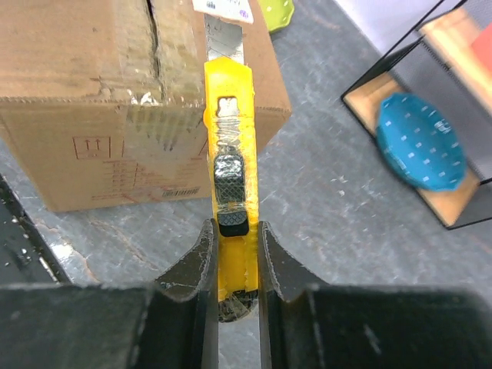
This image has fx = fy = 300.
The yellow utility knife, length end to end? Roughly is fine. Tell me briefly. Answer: 136 mm.
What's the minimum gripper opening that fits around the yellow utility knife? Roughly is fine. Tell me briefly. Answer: About 22 mm.
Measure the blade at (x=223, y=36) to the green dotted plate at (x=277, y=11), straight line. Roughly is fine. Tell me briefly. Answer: roughly 494 mm
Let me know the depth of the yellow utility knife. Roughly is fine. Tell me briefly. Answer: Approximately 138 mm.
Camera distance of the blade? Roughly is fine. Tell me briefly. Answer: About 139 mm from the camera.
